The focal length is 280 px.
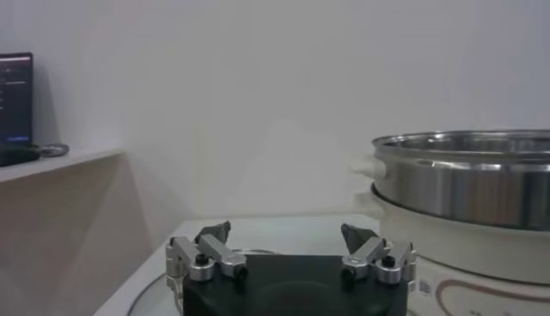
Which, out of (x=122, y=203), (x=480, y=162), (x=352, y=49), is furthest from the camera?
(x=122, y=203)

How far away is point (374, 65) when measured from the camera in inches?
26.88

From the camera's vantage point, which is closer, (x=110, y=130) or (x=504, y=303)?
(x=504, y=303)

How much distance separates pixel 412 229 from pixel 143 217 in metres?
0.708

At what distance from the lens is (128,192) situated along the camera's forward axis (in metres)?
0.787

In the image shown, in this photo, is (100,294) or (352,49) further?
(100,294)

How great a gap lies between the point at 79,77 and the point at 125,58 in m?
0.141

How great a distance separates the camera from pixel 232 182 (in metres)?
0.757

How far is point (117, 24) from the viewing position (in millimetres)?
722

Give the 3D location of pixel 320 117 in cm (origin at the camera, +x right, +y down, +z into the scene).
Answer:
(11.3, -11.4, 71.2)

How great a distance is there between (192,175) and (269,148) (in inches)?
8.78

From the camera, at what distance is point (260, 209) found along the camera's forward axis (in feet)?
2.484

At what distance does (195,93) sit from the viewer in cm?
72.9

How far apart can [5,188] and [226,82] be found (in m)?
0.720

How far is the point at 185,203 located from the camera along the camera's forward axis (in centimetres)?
77.7

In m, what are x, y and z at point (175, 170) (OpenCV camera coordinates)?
(-0.269, 0.021, 0.766)

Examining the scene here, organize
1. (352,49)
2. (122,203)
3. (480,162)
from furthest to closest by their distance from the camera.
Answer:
(122,203)
(352,49)
(480,162)

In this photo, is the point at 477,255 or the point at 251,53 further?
the point at 251,53

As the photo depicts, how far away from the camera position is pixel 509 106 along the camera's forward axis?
0.656m

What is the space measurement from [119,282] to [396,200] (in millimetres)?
838

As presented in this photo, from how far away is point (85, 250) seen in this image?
82.4 cm

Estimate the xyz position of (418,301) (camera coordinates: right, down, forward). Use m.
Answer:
(0.175, 0.170, 0.343)

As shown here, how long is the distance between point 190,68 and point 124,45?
186mm
